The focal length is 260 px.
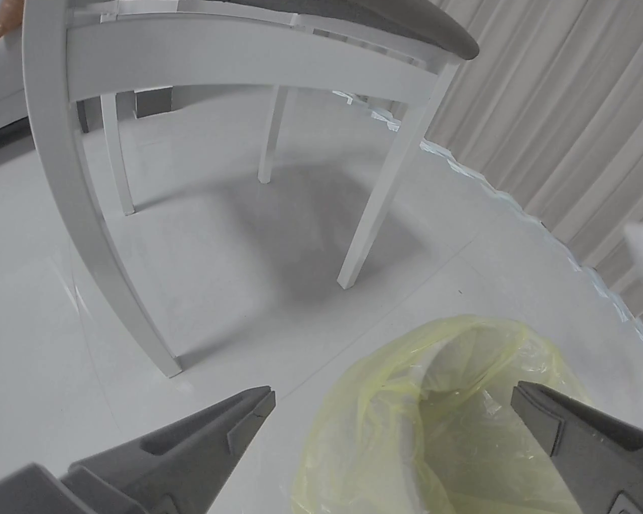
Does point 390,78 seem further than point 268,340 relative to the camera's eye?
No

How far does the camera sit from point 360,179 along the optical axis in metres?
0.82

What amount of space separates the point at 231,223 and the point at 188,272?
0.15 meters

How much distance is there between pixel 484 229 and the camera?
2.629 feet

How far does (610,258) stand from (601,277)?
0.10 meters

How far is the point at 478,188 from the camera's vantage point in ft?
3.44

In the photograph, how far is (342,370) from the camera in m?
0.40

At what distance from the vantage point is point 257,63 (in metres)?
0.15

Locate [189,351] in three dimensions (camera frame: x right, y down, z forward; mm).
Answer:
(-204, 139, 375)

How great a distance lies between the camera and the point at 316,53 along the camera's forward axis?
16.5 centimetres

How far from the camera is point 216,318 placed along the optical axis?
1.382 ft

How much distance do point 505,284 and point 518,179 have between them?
27.51 inches

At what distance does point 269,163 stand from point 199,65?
0.54 metres

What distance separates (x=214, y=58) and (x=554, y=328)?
890mm

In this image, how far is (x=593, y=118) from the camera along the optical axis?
2.000 ft

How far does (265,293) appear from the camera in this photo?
47.1cm

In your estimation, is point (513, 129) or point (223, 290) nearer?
point (223, 290)

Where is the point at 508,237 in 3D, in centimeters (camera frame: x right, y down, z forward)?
(69.3, -7.6, 81.3)

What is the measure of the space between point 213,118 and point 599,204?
161.0 centimetres

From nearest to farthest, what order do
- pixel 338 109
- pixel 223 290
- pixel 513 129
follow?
pixel 223 290 < pixel 513 129 < pixel 338 109

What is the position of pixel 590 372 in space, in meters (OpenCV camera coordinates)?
(0.728, 0.334, 0.442)

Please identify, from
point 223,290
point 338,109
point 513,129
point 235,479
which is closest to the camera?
point 235,479

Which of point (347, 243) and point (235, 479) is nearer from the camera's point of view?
point (235, 479)
